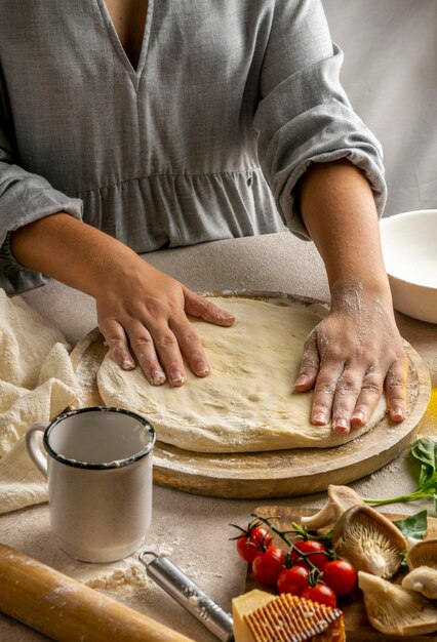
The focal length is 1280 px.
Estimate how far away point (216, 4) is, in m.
1.318
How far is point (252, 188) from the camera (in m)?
1.491
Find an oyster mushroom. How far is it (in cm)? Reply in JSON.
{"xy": [368, 542], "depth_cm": 89.6}
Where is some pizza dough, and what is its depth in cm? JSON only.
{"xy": [235, 388], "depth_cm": 110.6}
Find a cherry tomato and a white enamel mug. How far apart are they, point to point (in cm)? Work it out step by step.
Cherry tomato: pixel (269, 565), depth ≈ 88.8 cm
White enamel mug: pixel (97, 480), depth ≈ 88.0 cm
Difference in the image plane ≈ 13.2 cm
Depth difference = 88.8 - 88.0 = 0.8 cm
Straight-line distance = √(difference in the image plane² + depth difference²) = √(13.2² + 0.8²) = 13.2 cm
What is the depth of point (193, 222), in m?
1.396
